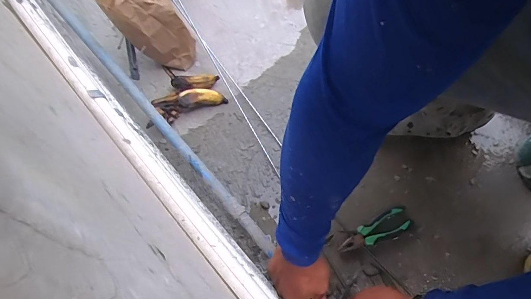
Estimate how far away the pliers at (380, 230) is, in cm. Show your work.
Edges: (340, 253), (408, 214)
Actual size across the line of sight ≈ 14.9 cm
Size in the image = sqrt((408 - 340)^2 + (253 - 214)^2) = 78 px
Focal length ≈ 340 px
Distance = focal length * actual size / size in the image = 340 * 14.9 / 78 = 64.9 cm
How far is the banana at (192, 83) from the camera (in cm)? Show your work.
Edges: (170, 82), (219, 80)
Actual size across the line of sight ≈ 10.6 cm
Size in the image = sqrt((219 - 170)^2 + (82 - 80)^2) = 49 px
Distance = focal length * actual size / size in the image = 340 * 10.6 / 49 = 73.6 cm
